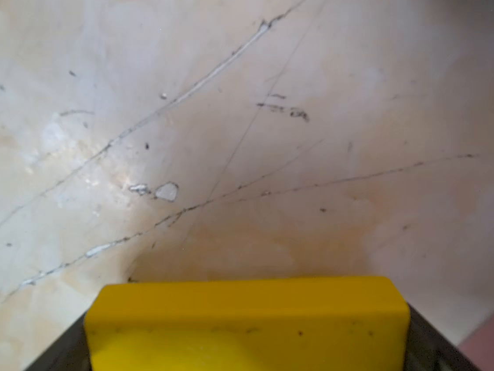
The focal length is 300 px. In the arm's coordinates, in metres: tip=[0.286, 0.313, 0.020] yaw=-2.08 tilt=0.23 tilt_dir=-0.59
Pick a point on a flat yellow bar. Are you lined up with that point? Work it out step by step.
Flat yellow bar: pixel (247, 356)
Spot straight below the gripper: (239, 328)
Error right in the image ≈ 0.002 m
Error up in the image ≈ 0.002 m
Image right, in the arm's axes = (cos(yaw), sin(yaw)) = (cos(-2.08), sin(-2.08)) = (-0.487, -0.873)
Image up, in the arm's axes = (-sin(yaw), cos(yaw)) = (0.873, -0.487)
Move = error right × image right + error up × image up = 0.002 × (-0.487, -0.873) + 0.002 × (0.873, -0.487) = (0.001, -0.003) m
New position = tip + move = (0.286, 0.313) + (0.001, -0.003) = (0.287, 0.310) m
Distance to move = √(0.001² + (-0.003)²) = 0.003 m
Lined up (within 0.02 m)? 0.003 < 0.02, so yes
